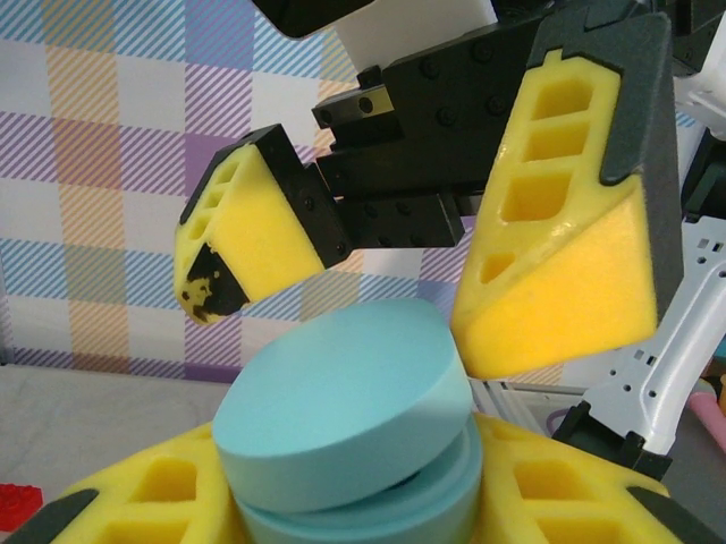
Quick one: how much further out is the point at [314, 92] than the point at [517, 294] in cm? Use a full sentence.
Along the optical axis, the point at [314, 92] is offset behind the point at [517, 294] by 52.6 cm.
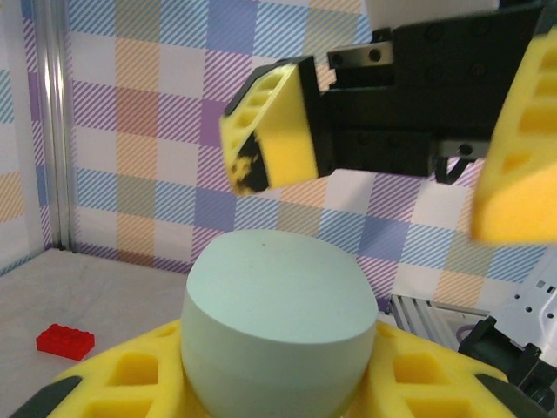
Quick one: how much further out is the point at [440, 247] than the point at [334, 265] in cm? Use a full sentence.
Along the optical axis, the point at [440, 247] is offset behind the point at [334, 265] by 60.2 cm.
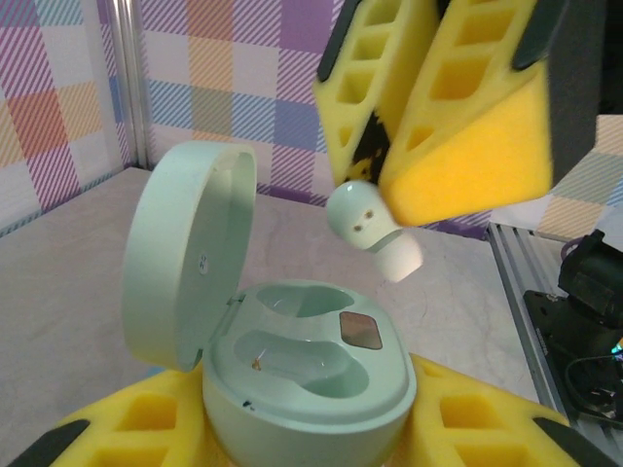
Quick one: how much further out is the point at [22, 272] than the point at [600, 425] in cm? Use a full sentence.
Along the optical axis, the point at [22, 272] is offset behind the point at [600, 425] by 10.1 cm.
